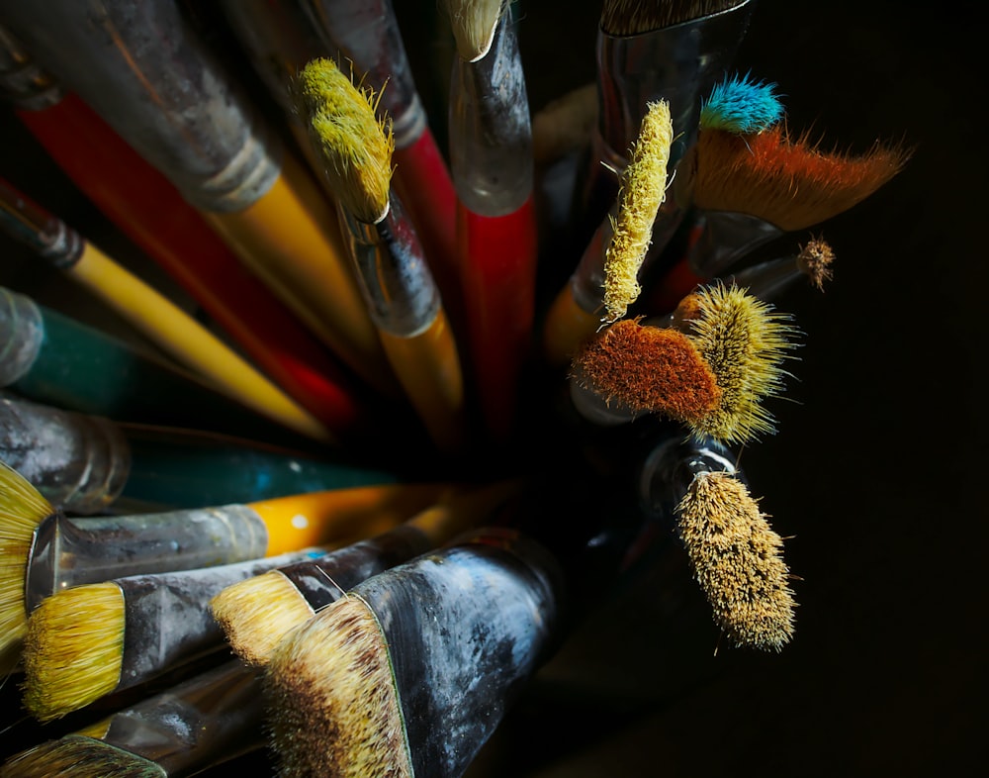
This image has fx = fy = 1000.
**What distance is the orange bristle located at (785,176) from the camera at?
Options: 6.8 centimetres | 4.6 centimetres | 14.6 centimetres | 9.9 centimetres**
14.6 centimetres

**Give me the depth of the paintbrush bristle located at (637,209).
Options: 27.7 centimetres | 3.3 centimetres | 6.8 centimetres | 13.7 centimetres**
13.7 centimetres

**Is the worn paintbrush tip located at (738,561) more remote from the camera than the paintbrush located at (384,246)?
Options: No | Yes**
No

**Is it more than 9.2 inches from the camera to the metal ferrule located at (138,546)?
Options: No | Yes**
No

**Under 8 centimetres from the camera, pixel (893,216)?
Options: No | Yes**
No

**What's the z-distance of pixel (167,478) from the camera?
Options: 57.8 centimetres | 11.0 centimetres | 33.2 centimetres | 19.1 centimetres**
19.1 centimetres

